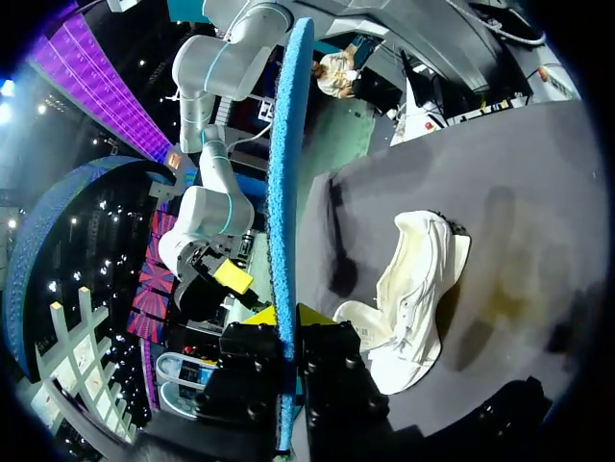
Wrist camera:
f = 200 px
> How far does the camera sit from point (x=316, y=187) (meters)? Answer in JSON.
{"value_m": 0.93}
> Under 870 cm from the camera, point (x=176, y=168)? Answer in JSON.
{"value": true}
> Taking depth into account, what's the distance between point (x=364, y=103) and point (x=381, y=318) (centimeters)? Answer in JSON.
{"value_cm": 285}
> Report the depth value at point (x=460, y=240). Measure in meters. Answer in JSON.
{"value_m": 0.22}
